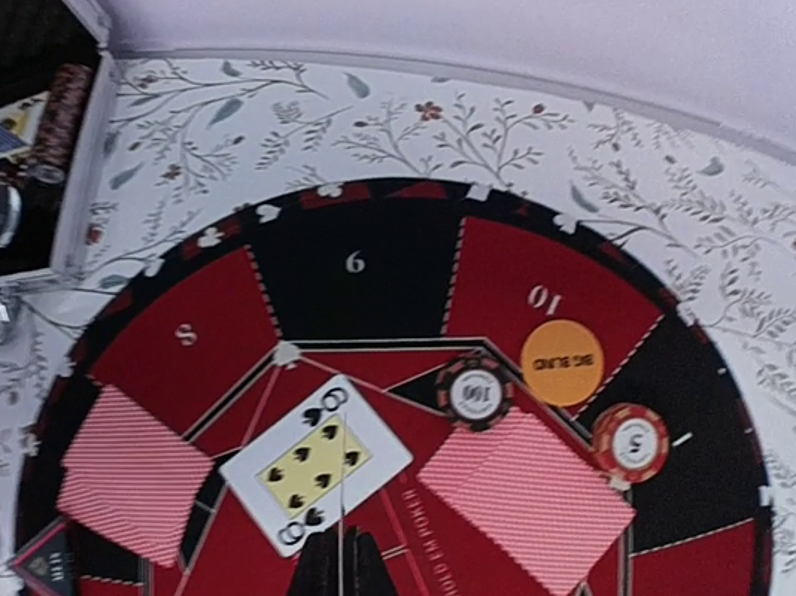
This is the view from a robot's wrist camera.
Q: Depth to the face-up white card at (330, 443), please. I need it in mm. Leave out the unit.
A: 267
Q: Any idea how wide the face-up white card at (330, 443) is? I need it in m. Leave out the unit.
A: 0.062
